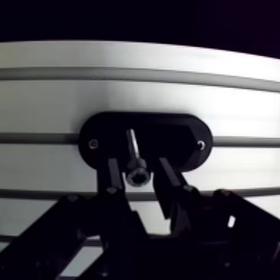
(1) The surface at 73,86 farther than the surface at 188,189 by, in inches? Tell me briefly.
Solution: The surface at 73,86 is farther by 2.4 inches.
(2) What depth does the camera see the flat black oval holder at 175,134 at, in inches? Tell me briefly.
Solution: Close to 8.6 inches.
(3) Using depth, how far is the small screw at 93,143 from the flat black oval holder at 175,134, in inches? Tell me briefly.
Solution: Roughly 2.4 inches in a straight line.
